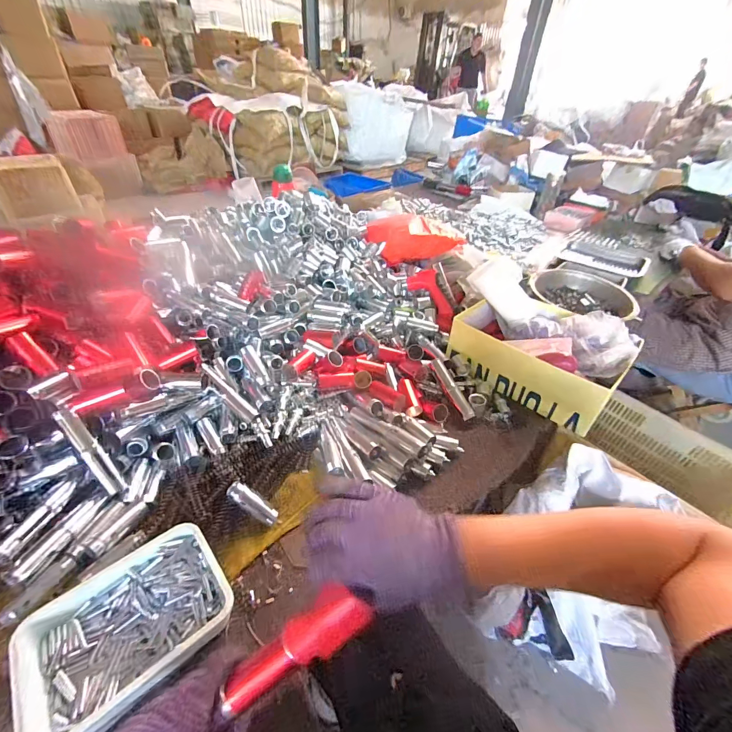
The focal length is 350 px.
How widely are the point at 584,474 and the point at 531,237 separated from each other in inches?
32.59

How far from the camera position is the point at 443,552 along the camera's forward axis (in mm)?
289

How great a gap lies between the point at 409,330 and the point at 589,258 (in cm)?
75.0

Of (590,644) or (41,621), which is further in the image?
(590,644)

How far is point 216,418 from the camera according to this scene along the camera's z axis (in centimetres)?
55.9

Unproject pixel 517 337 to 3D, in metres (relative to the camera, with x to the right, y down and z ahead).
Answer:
(0.306, -0.058, 0.714)

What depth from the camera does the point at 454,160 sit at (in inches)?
67.39

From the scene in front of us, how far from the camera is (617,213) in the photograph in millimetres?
1489

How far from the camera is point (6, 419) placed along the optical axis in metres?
0.430

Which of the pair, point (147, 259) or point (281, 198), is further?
point (281, 198)

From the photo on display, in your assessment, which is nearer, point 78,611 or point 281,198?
point 78,611

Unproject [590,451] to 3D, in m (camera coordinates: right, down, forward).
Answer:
(0.591, 0.225, 0.932)

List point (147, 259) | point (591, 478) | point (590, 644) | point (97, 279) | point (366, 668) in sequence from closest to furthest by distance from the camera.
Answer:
point (366, 668), point (97, 279), point (147, 259), point (590, 644), point (591, 478)

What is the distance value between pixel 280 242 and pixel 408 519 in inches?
23.86

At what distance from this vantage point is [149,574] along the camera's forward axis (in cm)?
39.2

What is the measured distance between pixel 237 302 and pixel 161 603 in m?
0.446

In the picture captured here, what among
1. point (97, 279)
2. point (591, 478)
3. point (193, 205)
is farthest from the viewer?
point (193, 205)

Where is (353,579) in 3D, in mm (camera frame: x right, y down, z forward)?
(-10, 171, 283)

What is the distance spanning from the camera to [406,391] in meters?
0.604

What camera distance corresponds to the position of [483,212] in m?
1.481

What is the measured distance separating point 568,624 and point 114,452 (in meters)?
0.941

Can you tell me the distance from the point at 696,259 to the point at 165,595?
4.794ft

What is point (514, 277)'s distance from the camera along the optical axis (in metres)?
0.758
